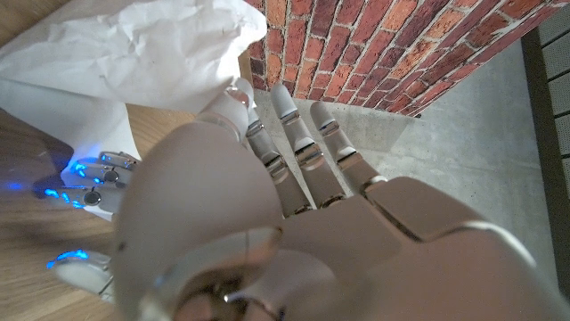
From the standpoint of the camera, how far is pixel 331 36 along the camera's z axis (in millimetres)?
635

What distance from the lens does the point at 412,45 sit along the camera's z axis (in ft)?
2.09

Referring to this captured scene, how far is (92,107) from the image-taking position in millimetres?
170

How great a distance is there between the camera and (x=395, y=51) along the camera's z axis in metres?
0.66

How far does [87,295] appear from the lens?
0.19 meters

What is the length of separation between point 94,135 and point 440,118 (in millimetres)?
1331

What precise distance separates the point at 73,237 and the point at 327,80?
861mm

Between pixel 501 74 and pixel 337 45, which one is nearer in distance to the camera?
pixel 337 45

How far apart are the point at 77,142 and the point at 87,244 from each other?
8.8 centimetres

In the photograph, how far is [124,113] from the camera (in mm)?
204

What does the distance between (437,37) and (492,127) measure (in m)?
0.77

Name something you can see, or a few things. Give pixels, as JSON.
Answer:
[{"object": "crumpled white receipt paper", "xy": [134, 53]}]

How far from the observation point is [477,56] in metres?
0.63

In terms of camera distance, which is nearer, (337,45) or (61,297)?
(61,297)

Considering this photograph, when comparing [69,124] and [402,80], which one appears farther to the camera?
[402,80]

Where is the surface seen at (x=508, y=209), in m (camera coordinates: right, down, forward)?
(1.064, 0.186, 0.928)

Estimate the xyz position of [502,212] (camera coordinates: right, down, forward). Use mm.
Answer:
(1034, 201, 924)

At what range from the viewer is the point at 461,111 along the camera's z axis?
1042mm
